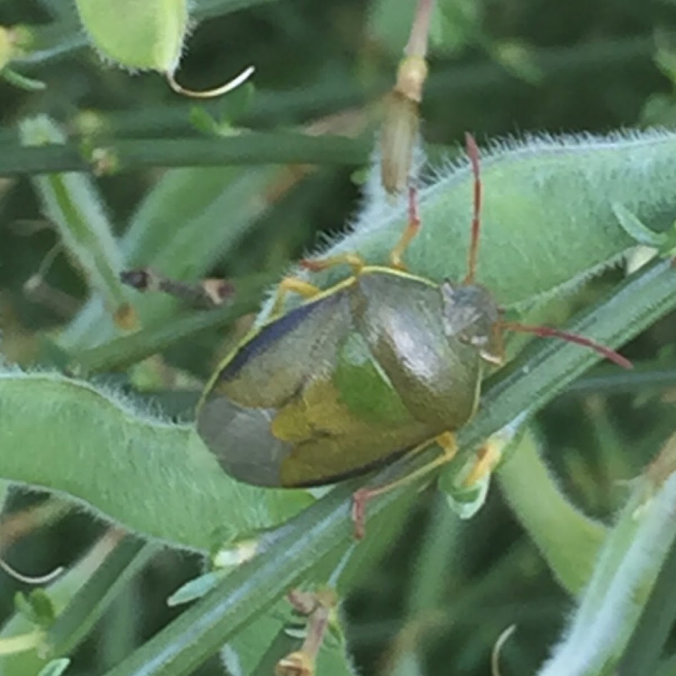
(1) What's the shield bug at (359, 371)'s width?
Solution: Approx. 0.3 inches.
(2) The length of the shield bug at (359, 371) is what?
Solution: Approx. 0.4 inches.
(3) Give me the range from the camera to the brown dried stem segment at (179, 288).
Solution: Approx. 3.8 inches.
